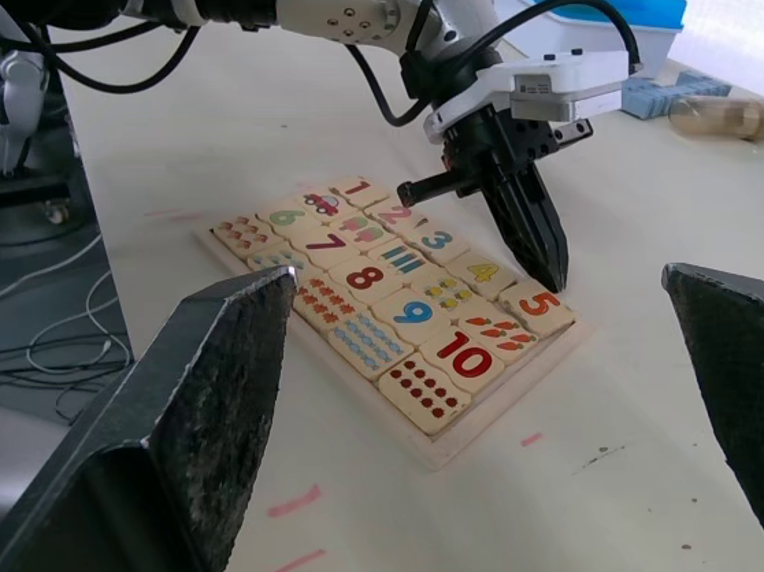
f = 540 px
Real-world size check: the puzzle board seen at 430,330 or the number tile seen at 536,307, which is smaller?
The number tile
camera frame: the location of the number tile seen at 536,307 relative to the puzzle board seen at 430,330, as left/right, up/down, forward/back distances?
Right by 5.7 cm, up by 0.9 cm and forward by 2.2 cm
